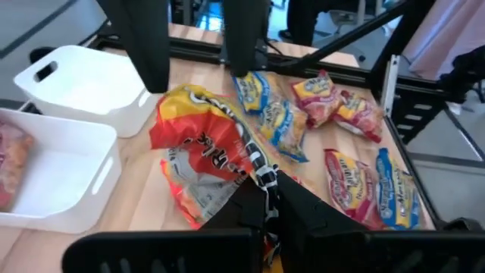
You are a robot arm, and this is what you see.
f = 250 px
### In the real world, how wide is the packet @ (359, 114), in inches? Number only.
3.8

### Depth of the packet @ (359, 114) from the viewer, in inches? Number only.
20.9

